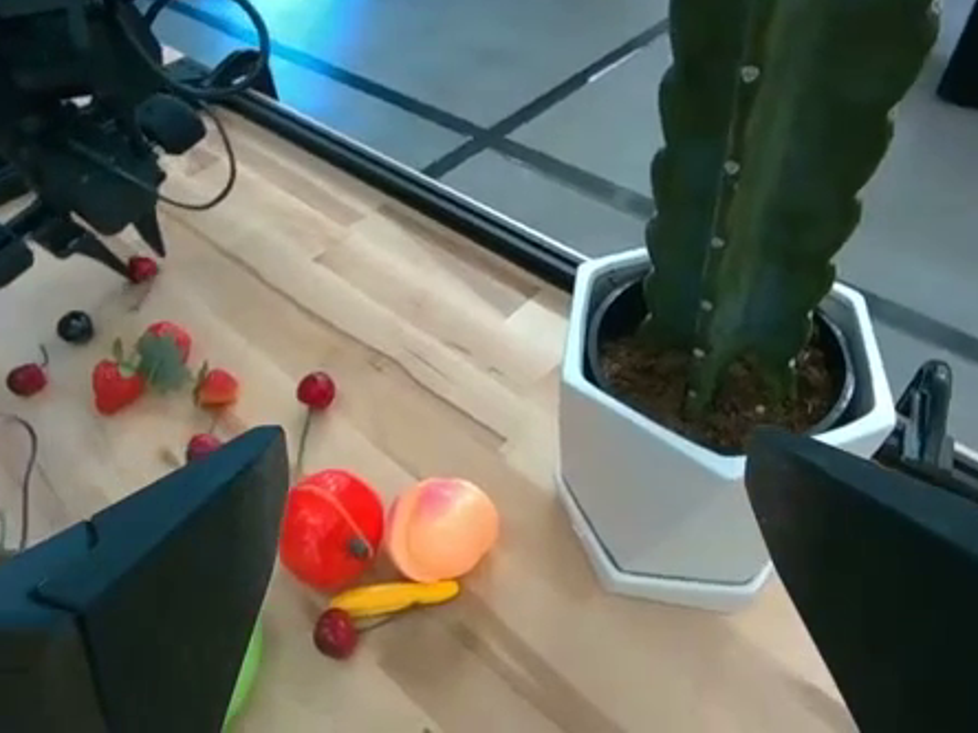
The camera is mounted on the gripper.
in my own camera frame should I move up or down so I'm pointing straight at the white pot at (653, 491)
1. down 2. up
1.

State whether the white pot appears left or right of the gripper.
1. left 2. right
2.

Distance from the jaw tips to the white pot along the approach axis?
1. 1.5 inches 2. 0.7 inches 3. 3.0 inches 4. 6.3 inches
4.

